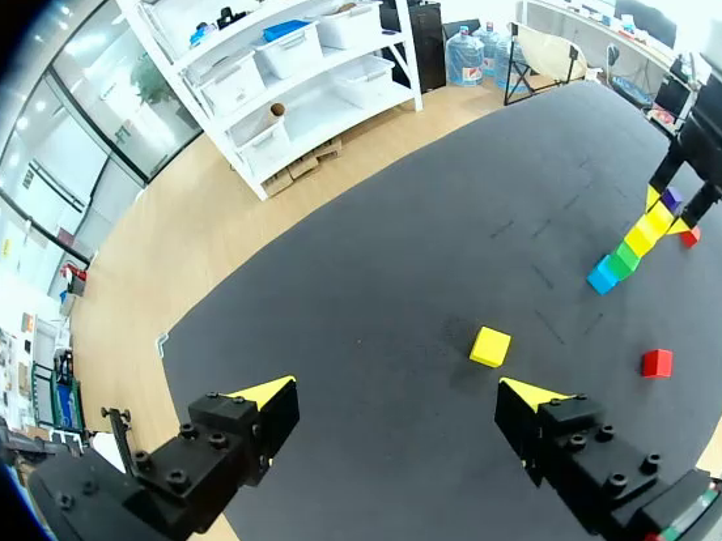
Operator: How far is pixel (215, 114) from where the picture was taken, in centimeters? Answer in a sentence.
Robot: The estimated depth of pixel (215, 114) from the camera is 104.2 centimeters.
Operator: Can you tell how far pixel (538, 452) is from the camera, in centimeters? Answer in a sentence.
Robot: In camera coordinates, pixel (538, 452) has a depth of 5.7 centimeters.
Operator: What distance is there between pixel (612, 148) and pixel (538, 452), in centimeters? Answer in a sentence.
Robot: Going straight from pixel (612, 148) to pixel (538, 452) covers 55.4 centimeters.
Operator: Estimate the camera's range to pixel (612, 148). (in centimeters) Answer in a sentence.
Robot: The camera sees pixel (612, 148) at a depth of 30.7 centimeters.
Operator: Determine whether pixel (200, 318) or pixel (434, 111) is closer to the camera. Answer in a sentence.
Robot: Weighing pixel (200, 318) against pixel (434, 111) for camera distance, the nearer is pixel (200, 318).
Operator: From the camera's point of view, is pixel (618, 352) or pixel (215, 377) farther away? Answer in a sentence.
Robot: When pixel (215, 377) and pixel (618, 352) are compared by camera distance, the farther is pixel (215, 377).
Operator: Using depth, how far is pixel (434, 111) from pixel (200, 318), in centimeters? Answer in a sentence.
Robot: The Euclidean distance from pixel (434, 111) to pixel (200, 318) measures 172.8 centimeters.
